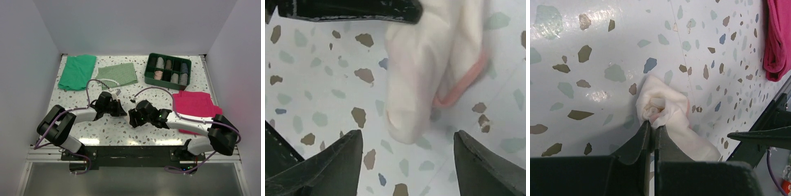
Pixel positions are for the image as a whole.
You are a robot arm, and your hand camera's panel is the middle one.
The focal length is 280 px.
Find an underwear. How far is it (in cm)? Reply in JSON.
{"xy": [435, 69], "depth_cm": 19.4}
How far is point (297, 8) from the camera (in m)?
0.157
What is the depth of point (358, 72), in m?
0.252
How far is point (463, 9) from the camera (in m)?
0.197
